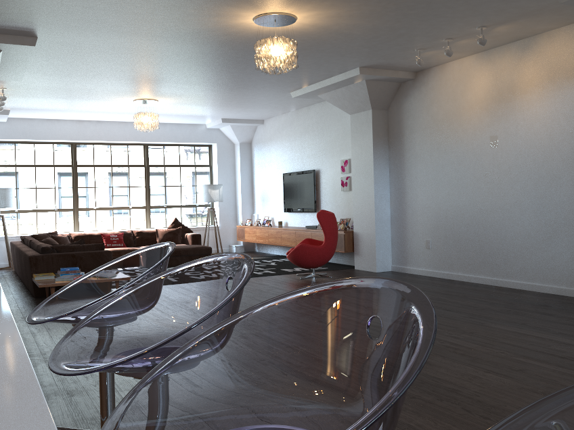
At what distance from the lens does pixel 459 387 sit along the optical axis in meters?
3.62

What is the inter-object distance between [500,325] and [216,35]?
13.6 feet

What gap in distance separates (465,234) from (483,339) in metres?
3.44

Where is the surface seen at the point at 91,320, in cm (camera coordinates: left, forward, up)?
(51, 158, -28)

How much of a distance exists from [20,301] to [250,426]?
7.29 metres

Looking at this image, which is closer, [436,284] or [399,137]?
[436,284]

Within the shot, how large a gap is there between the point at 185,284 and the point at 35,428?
0.88 m

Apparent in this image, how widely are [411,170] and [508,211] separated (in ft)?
6.23

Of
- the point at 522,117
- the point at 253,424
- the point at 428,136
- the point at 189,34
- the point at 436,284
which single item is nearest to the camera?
the point at 253,424

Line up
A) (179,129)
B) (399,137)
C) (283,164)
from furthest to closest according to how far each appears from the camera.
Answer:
(179,129) > (283,164) > (399,137)

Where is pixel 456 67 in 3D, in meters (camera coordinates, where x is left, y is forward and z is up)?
(-2.29, 8.09, 2.00)

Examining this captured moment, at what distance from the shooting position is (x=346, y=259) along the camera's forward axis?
10646 mm

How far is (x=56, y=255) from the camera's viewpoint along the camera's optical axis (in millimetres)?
7852

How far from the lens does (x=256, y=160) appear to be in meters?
13.8

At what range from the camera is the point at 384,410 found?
0.66 m

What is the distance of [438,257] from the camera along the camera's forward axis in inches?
337

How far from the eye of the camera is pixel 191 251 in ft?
36.8

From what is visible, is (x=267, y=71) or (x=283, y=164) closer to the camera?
(x=267, y=71)

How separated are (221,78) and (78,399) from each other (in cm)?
604

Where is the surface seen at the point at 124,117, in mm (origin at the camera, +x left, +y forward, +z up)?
(3374, 12440, 2022)

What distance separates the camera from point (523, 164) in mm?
7182

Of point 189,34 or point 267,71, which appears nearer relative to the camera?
point 267,71

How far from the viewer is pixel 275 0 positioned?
5.45 meters
